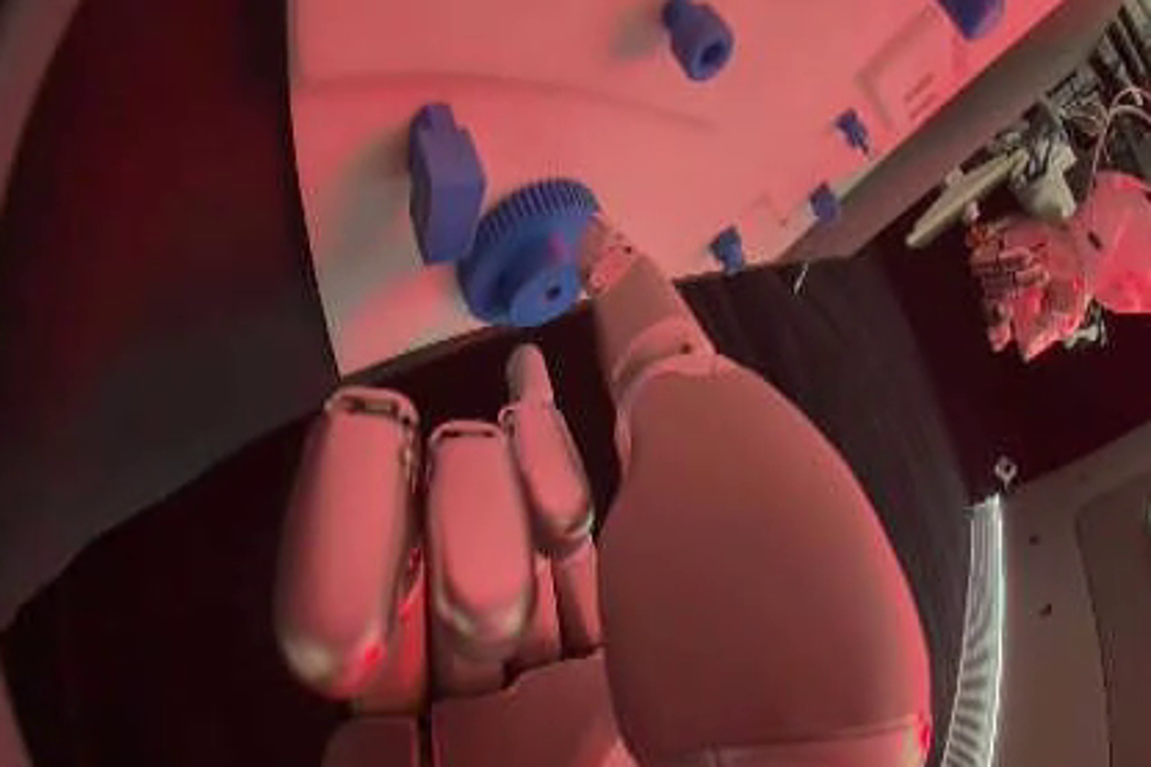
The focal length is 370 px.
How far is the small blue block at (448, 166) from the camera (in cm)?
7.5
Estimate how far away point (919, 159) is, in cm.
29.6
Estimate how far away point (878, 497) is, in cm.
103.9
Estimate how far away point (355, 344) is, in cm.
12.3
